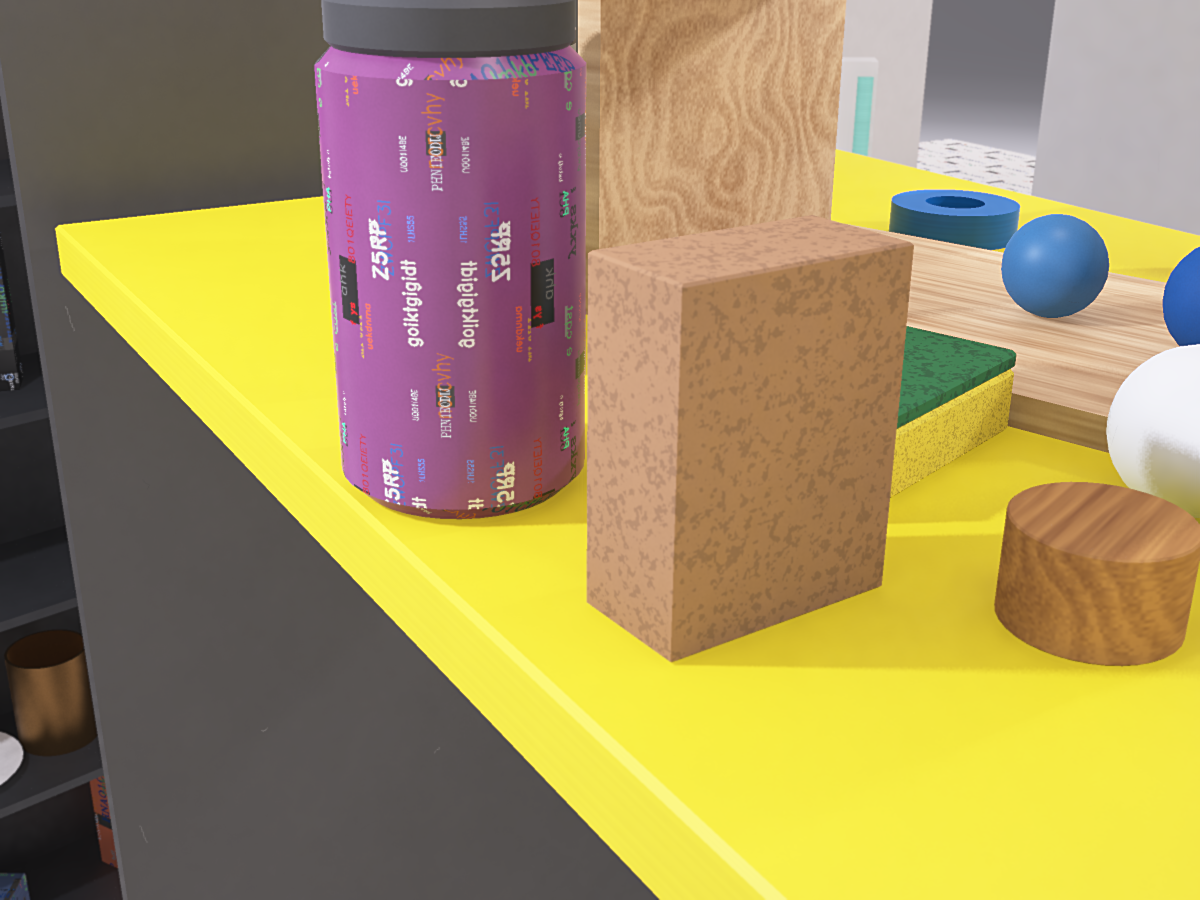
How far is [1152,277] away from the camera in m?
0.694

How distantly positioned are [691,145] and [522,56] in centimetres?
27.1

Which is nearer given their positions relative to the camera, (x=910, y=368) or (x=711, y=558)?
(x=711, y=558)

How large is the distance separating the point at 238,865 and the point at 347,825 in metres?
0.086

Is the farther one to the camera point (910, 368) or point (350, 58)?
point (910, 368)

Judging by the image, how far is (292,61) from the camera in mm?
856

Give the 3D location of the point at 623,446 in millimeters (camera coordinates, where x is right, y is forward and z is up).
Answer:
(6, 344, 1)

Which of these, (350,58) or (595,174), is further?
(595,174)

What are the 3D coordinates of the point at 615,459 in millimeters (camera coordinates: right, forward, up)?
(4, 348, -2)

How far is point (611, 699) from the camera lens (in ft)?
1.091

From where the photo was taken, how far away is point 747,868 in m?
0.277

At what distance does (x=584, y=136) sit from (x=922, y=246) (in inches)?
13.10

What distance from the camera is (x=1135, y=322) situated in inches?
22.78

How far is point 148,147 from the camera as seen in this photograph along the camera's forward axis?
82.8 centimetres

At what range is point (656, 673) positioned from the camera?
34.3 cm

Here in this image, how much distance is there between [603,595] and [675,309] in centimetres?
9.0

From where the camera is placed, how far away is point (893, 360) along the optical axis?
1.176 feet
